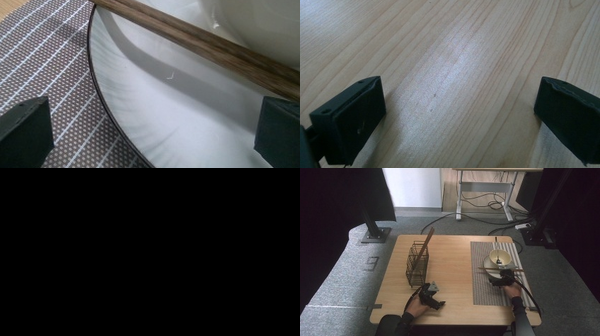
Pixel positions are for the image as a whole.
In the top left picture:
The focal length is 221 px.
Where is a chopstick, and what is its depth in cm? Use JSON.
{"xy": [202, 42], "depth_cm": 9.7}
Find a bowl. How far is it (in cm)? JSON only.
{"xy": [274, 5], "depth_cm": 7.0}
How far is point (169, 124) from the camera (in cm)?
10.5
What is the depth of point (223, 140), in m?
0.104
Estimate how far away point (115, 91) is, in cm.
9.8
